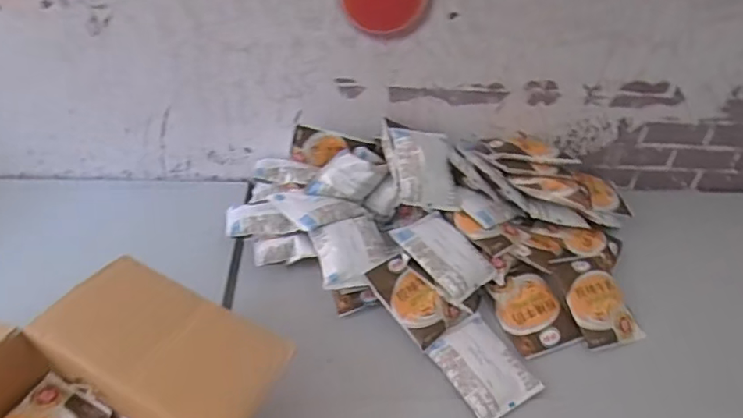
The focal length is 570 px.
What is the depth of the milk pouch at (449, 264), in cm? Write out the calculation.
Opposite edges: (413, 222), (477, 290)
True size ≈ 12.9 cm
Size in pixels = √((477 - 413)² + (290 - 222)²) = 93 px
Depth = focal length × true size / size in pixels = 570 × 12.9 / 93 = 79.1 cm
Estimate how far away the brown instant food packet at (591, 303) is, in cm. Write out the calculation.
Opposite edges: (574, 260), (619, 345)
True size ≈ 13.4 cm
Size in pixels = √((619 - 574)² + (345 - 260)²) = 96 px
Depth = focal length × true size / size in pixels = 570 × 13.4 / 96 = 79.6 cm
